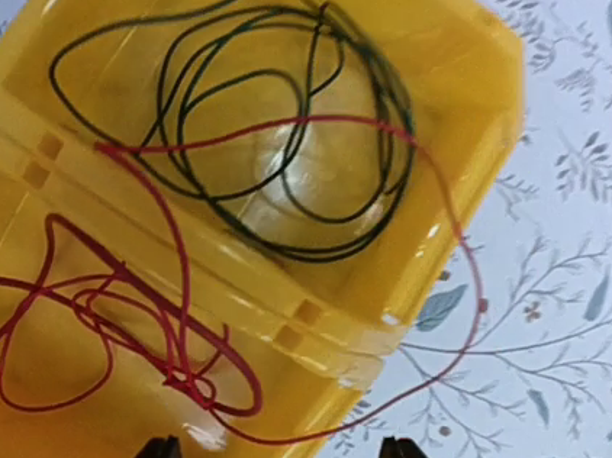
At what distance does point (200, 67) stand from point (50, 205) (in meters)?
0.101

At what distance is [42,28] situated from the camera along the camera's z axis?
0.128 metres

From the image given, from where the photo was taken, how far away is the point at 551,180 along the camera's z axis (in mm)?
245

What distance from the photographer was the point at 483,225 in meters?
0.239

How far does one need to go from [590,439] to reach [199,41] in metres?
0.330

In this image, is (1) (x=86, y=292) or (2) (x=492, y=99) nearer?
(2) (x=492, y=99)

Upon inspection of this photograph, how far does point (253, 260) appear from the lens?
0.459 ft

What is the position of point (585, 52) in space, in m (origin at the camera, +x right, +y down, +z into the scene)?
(0.163, -0.100, 0.243)

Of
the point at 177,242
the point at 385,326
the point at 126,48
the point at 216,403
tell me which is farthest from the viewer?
the point at 216,403

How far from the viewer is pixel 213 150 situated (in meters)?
0.207

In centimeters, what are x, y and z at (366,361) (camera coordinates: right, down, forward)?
(2.0, 4.4, 16.0)

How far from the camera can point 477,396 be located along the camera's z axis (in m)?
0.249

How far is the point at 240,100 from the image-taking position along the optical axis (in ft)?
0.680

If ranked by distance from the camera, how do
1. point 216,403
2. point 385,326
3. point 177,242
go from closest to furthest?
point 177,242 < point 385,326 < point 216,403

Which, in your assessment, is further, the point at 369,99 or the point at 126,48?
the point at 369,99

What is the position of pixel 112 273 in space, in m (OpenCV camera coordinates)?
(-0.084, 0.020, 0.203)

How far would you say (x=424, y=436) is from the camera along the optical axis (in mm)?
245

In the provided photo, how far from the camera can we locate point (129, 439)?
21.1 cm

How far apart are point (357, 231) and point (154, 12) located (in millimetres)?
134

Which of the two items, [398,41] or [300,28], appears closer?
[398,41]

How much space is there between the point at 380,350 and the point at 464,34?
11.2 centimetres

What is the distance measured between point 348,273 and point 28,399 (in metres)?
0.161

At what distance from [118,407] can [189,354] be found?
0.044 meters
